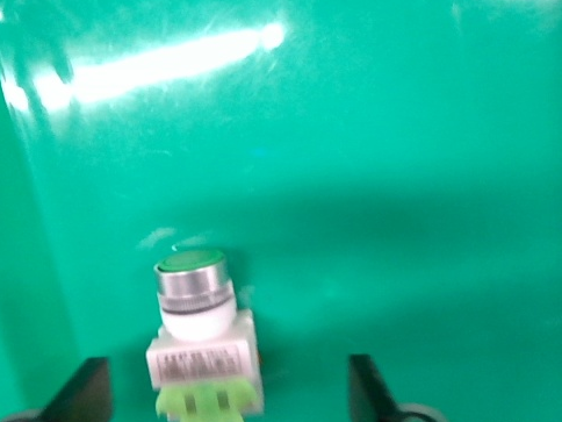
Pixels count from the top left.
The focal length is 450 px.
Looking at this photo, what's the depth of the white-bodied green-capped button at pixel (197,336) in mm? The white-bodied green-capped button at pixel (197,336) sits 159 mm from the camera.
distance from the white-bodied green-capped button at pixel (197,336) to pixel (264,130) in mm? From the white-bodied green-capped button at pixel (197,336) to pixel (264,130) it is 80 mm.
What's the depth to pixel (155,219) in mm? The distance between the lens and pixel (155,219) is 178 mm.
Give the 3D distance separating pixel (427,29) and pixel (22,147). Use mm. The distance of pixel (427,29) from pixel (22,147) is about 160 mm.
